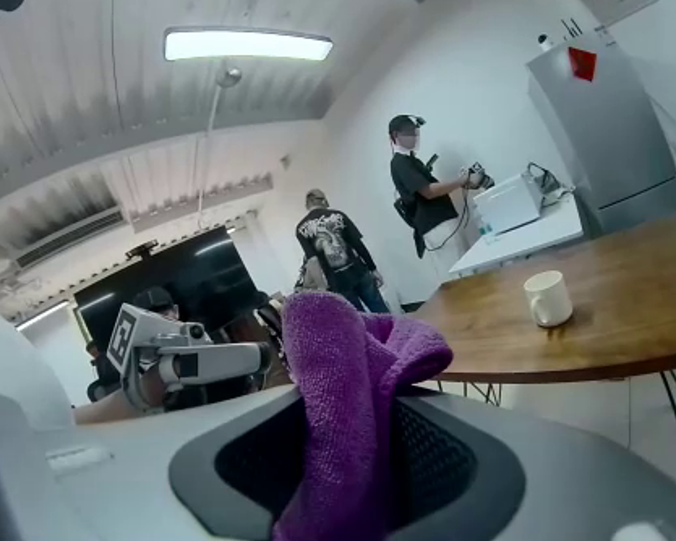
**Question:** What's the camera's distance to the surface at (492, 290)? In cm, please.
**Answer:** That's 73.6cm.

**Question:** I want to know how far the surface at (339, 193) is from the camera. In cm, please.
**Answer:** It's roughly 323.3cm from the lens.

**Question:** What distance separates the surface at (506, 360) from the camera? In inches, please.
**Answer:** 16.2in.

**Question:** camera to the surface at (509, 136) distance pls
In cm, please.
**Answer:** Close to 151.9cm.

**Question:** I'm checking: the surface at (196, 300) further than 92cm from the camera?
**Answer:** Yes.

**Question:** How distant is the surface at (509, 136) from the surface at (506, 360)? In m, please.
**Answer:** That's roughly 1.947m.

